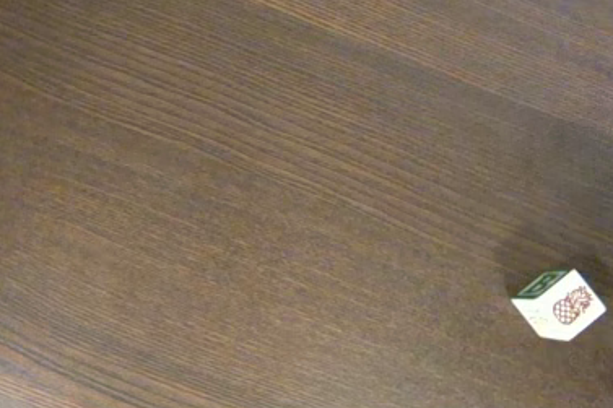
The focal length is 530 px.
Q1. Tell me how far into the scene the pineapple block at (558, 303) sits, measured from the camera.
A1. Roughly 30.2 cm from the viewpoint.

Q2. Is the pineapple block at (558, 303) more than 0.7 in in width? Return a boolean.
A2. true

